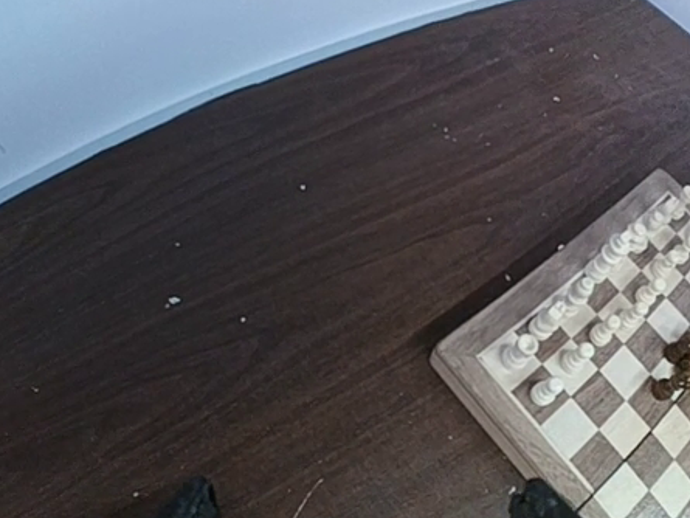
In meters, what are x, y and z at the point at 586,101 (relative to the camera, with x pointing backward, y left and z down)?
(-0.493, -0.254, -0.164)

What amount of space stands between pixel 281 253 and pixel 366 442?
0.504 feet

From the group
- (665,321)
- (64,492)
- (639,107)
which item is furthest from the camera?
(639,107)

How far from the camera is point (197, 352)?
1.159 ft

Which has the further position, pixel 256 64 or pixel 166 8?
pixel 256 64

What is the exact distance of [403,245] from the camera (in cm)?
40.1

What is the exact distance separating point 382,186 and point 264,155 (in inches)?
4.15

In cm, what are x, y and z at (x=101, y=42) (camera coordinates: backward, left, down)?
(-38.9, 21.0, -18.3)

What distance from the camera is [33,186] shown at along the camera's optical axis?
0.42 metres

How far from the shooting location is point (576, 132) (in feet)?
1.54

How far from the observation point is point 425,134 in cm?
45.9

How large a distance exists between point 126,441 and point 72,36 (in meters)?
0.32

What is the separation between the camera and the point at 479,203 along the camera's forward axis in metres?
0.42

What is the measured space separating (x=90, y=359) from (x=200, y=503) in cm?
30.7

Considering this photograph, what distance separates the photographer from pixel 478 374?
32.5 centimetres

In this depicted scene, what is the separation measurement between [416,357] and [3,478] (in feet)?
1.02

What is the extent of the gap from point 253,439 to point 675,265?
348 millimetres

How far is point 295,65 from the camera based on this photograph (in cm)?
50.1

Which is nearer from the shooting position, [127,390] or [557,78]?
[127,390]

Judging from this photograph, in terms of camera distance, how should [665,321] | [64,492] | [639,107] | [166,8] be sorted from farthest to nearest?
[639,107], [166,8], [665,321], [64,492]

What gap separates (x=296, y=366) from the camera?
351 millimetres

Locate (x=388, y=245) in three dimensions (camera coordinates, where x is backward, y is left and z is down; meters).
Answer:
(-0.400, -0.033, -0.010)

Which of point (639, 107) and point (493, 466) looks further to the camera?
point (639, 107)
